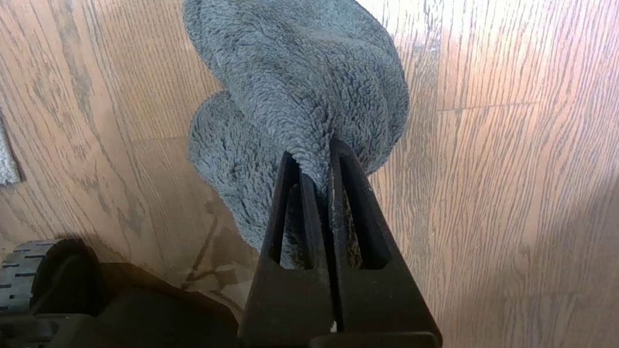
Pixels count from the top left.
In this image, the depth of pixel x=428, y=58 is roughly 0.443 m.
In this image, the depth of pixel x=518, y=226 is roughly 0.549 m.
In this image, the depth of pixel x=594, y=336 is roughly 0.648 m.
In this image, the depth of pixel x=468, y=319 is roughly 0.624 m.
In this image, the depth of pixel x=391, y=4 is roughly 0.415 m.
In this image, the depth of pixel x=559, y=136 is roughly 0.492 m.
